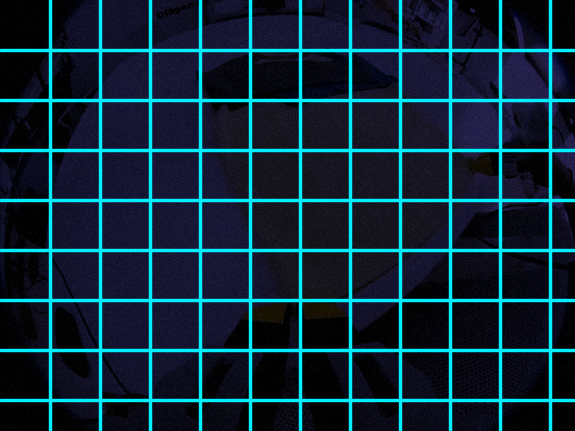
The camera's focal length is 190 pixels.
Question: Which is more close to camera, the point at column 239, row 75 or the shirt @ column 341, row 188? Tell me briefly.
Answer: The shirt @ column 341, row 188, I think.

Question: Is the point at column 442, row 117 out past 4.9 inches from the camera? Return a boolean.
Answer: True

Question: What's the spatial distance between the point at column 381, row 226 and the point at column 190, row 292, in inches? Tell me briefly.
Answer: Best guess: 7.0 inches.

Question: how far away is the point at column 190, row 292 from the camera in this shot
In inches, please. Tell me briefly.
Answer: Estimated at 5.1 inches.

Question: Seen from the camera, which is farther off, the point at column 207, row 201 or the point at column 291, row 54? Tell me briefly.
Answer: The point at column 291, row 54, I'd say.

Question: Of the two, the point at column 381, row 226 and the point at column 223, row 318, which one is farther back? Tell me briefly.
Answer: The point at column 381, row 226 is more distant.

